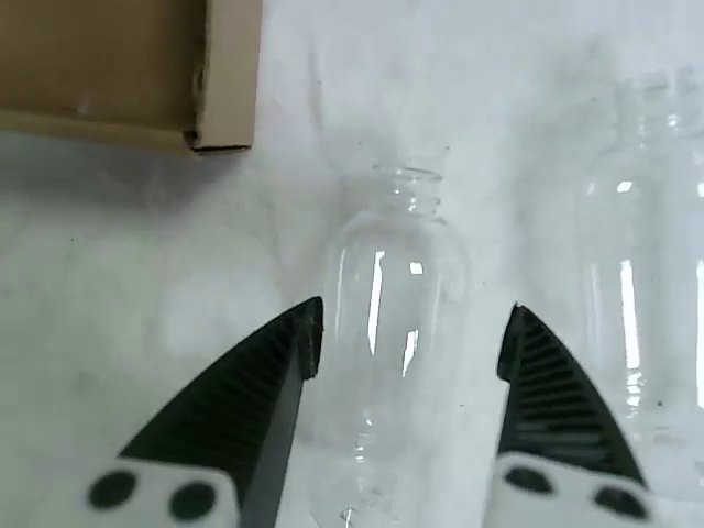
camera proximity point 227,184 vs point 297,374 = point 297,374
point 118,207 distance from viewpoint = 0.16 m
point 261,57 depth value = 0.15 m
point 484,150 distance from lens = 0.15 m
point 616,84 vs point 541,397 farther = point 616,84
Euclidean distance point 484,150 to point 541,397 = 0.08 m
